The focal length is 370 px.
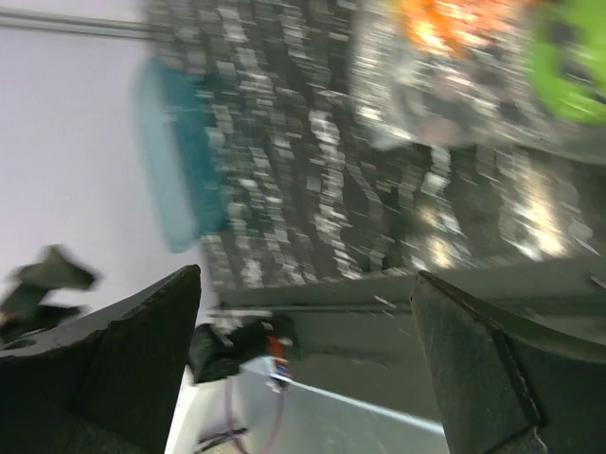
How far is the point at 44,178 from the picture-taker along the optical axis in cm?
78.8

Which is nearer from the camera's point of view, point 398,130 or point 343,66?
point 398,130

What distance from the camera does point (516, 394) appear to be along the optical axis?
0.072 meters

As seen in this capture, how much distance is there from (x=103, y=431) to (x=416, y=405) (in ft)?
1.271

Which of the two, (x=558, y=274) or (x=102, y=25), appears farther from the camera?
(x=102, y=25)

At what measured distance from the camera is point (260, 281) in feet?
2.115

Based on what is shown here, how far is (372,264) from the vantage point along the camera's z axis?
1.360ft

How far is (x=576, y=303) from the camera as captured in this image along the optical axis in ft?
0.856

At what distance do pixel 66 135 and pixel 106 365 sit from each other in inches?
36.42

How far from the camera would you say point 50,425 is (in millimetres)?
64

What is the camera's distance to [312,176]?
1.524 ft

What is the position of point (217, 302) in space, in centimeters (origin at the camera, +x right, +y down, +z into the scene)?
(-20.3, 16.1, 84.0)

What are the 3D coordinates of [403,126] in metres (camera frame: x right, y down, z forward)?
(0.077, -0.083, 0.293)

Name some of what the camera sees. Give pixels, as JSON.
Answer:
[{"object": "bag", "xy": [454, 76]}]

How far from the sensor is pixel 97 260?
0.820 metres

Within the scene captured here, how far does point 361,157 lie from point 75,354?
35.2 cm

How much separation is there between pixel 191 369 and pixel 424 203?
1.413 ft

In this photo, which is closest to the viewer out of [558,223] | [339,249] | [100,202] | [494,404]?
[494,404]
